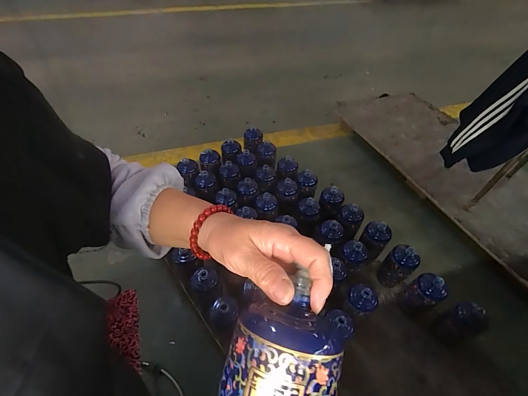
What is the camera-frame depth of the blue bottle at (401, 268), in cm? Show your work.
Edge pixels: (413, 248), (380, 284)
Actual size across the view ≈ 15.5 cm
Apparent size = sqrt((413 - 380)^2 + (284 - 248)^2) = 49 px
Focal length ≈ 280 px
Depth = focal length * actual size / apparent size = 280 * 15.5 / 49 = 88.6 cm
